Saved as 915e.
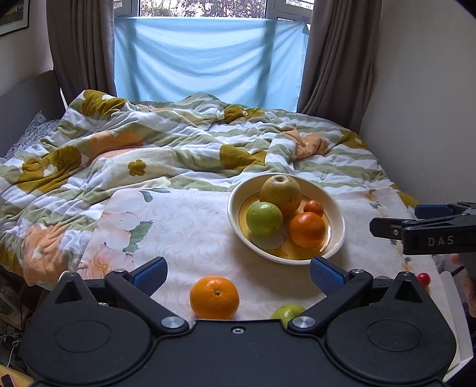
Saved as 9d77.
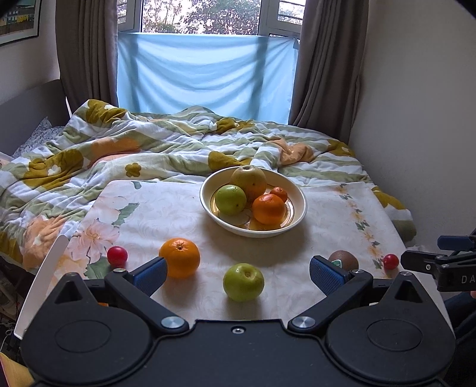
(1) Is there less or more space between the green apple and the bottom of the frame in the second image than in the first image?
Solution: less
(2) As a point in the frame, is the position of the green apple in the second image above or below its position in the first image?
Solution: below
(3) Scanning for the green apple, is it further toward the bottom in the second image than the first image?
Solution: yes
